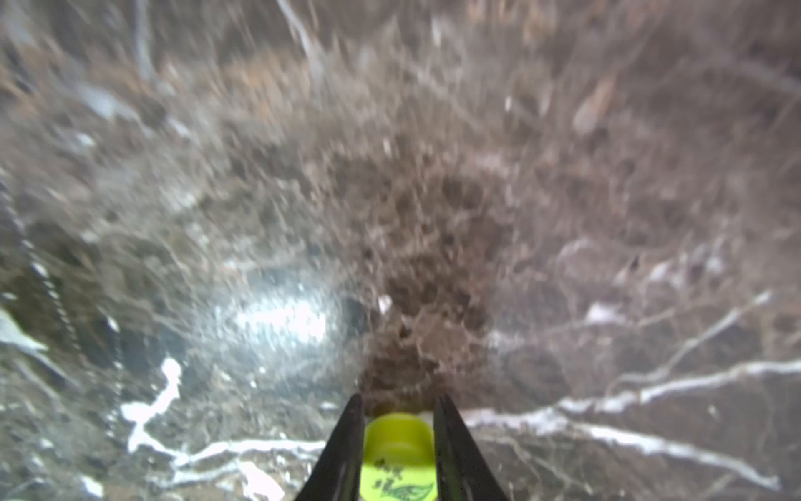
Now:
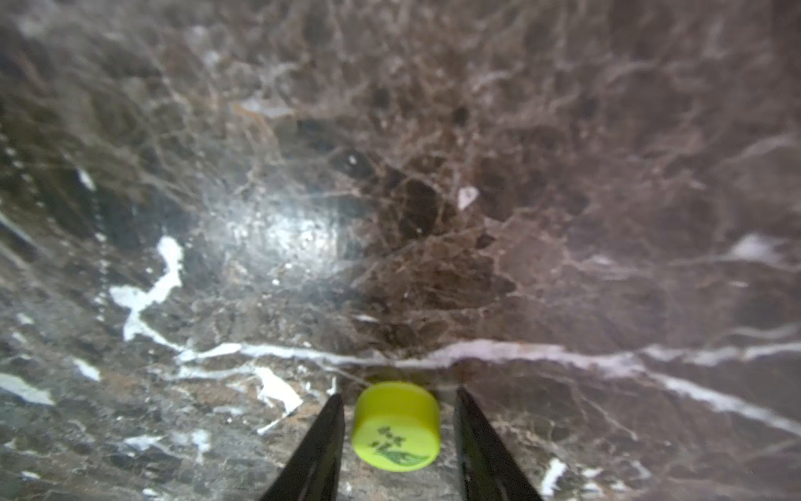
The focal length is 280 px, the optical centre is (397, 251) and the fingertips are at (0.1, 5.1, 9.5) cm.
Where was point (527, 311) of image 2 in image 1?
[454, 383]
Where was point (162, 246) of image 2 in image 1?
[165, 366]
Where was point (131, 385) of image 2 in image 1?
[130, 497]
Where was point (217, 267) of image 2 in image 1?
[207, 378]
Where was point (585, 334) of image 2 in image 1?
[507, 396]
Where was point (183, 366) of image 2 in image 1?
[178, 470]
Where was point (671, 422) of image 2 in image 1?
[614, 470]
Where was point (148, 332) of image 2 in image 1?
[149, 442]
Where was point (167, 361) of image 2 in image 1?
[163, 468]
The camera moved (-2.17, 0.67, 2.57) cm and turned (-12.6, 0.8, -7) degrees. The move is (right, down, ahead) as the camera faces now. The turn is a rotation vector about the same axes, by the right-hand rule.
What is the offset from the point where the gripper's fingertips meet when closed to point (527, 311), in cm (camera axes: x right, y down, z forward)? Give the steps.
Match in image 1: (454, 383)
Lens distortion: small
Without the rotation = (454, 383) rotated by (12.6, -0.8, 7) degrees = (434, 319)
Disparity in x = 434 - 527 = -93 px
Pixels from centre = 434 - 397 = 37 px
Depth = (focal length · move right - pixels from centre · move ahead) / disparity = (280 · (-2.17) - 37 · 2.57) / (-93) = (-607.6 - 95.09) / (-93) = -702.69 / (-93) = 7.6 cm
Right of the camera = (x - centre x) · depth / focal length = (527 - 397) · 7.6 / 280 = 3.5 cm
Down from the camera = (y - centre y) · depth / focal length = (311 - 251) · 7.6 / 280 = 1.6 cm
Offset = (right, down, depth) - fingertips = (3.5, 1.6, 7.6) - (0.1, 5.1, 9.5) = (3.4, -3.5, -1.9) cm
Between the fingers? no
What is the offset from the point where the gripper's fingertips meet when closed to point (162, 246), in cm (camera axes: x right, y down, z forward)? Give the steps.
Match in image 1: (165, 366)
Lens distortion: small, but non-square pixels can throw off triangulation
Estimated depth ≈ 7.5 cm
Right of the camera = (x - centre x) · depth / focal length = (162 - 397) · 7.5 / 280 = -6.3 cm
Down from the camera = (y - centre y) · depth / focal length = (246 - 251) · 7.5 / 280 = -0.1 cm
Offset = (right, down, depth) - fingertips = (-6.3, -0.1, 7.5) - (0.1, 5.1, 9.5) = (-6.4, -5.2, -2.0) cm
Between the fingers? no
